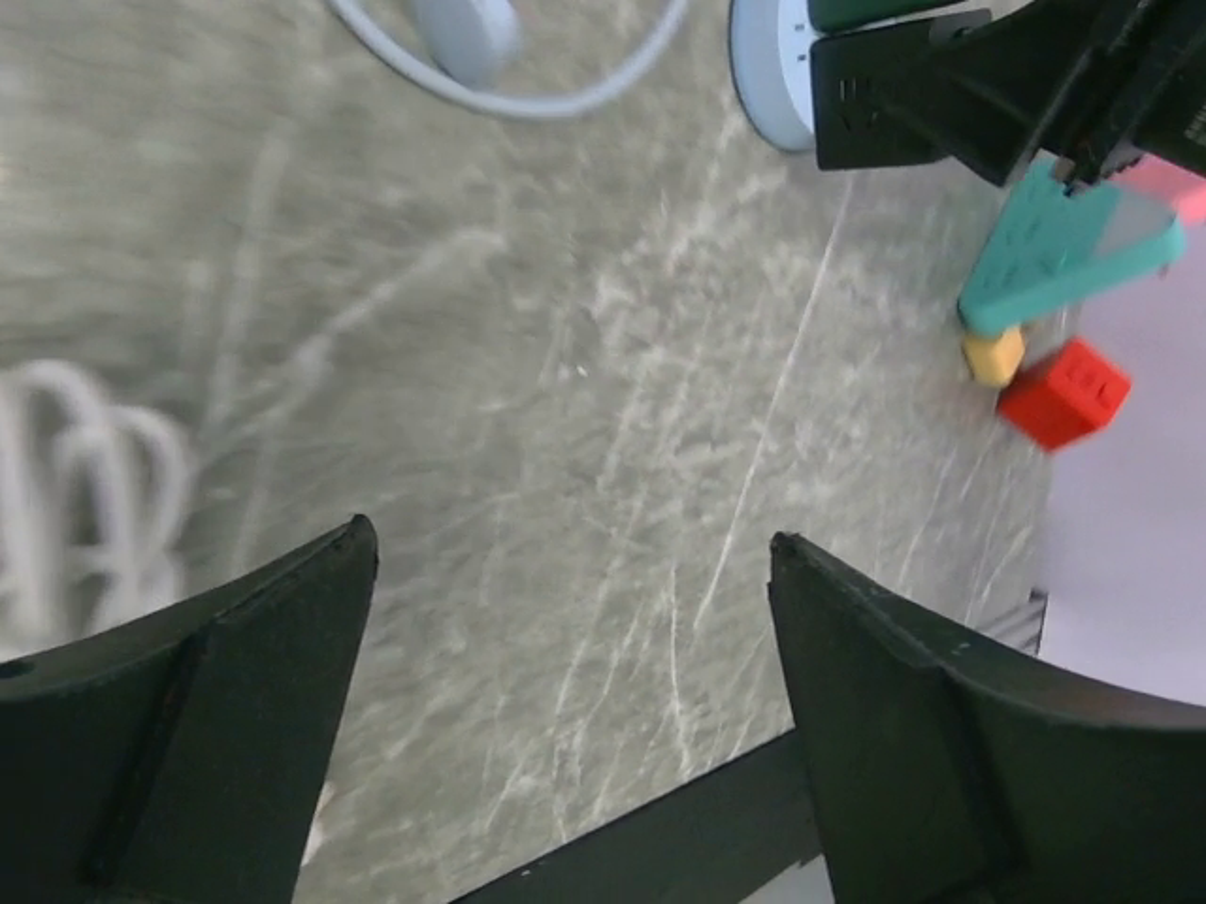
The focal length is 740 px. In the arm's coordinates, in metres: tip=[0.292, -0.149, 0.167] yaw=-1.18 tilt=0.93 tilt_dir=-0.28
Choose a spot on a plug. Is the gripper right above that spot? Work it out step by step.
Plug: pixel (475, 36)
Where the gripper would land: (313, 435)
Error right in the picture ≈ 0.059 m
Error up in the picture ≈ 0.140 m
Picture right, in the arm's axes = (cos(yaw), sin(yaw)) = (cos(-1.18), sin(-1.18)) = (0.381, -0.925)
Picture up, in the arm's axes = (-sin(yaw), cos(yaw)) = (0.925, 0.381)
Move = error right × picture right + error up × picture up = 0.059 × (0.381, -0.925) + 0.140 × (0.925, 0.381) = (0.152, -0.001) m
Goal = tip + move = (0.292, -0.149) + (0.152, -0.001) = (0.444, -0.150) m
Length of the move = √(0.152² + (-0.001)²) = 0.152 m
Lined up (within 0.02 m)? 0.152 ≥ 0.02, so no
